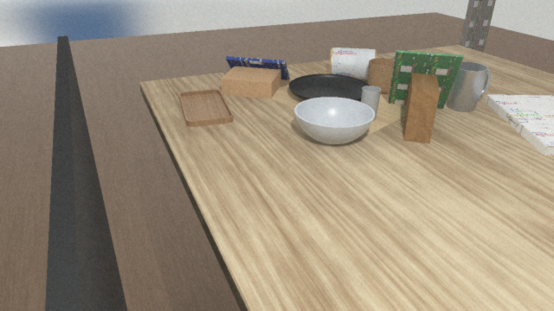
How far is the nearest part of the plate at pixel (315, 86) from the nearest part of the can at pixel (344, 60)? 1.6 centimeters
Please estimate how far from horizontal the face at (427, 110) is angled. 90 degrees
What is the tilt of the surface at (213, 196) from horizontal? 0 degrees
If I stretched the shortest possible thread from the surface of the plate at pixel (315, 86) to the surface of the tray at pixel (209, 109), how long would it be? 14.2 centimeters
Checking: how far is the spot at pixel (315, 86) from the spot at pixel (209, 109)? 27.0 centimeters
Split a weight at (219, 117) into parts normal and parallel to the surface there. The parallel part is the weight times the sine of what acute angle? 6 degrees
